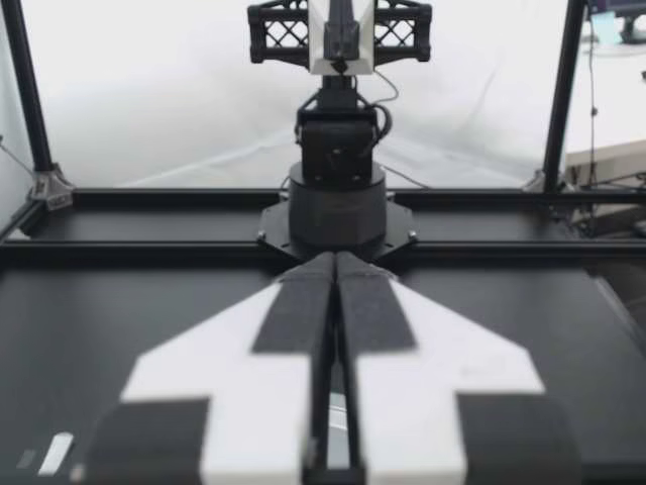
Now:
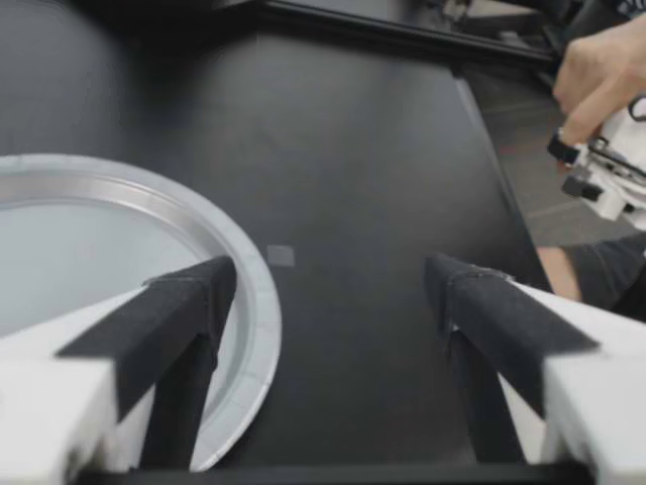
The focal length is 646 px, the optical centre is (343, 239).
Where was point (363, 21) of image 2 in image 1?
[498, 244]
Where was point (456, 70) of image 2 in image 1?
[592, 270]
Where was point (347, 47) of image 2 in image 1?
[489, 268]
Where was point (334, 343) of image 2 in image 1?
out of view
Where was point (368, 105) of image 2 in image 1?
[517, 314]
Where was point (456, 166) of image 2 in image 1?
[610, 356]
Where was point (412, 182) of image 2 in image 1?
[570, 376]
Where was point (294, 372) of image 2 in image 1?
out of view
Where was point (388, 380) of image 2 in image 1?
out of view
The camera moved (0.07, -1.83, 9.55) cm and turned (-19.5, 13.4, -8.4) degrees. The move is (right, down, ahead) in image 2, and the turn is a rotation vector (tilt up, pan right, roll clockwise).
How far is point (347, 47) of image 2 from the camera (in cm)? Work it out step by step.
Same point in image 1: (489, 268)
Lens distortion: small
Without the rotation = (489, 268) rotated by (19.5, -13.4, 8.4) degrees = (348, 55)
Disparity in y = 55 - 47 = 8 px, too small to triangulate
Depth by eye ≈ 67.0 cm
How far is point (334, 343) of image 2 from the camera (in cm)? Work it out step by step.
Same point in image 1: out of view, so can't triangulate
Depth by eye ≈ 41.0 cm
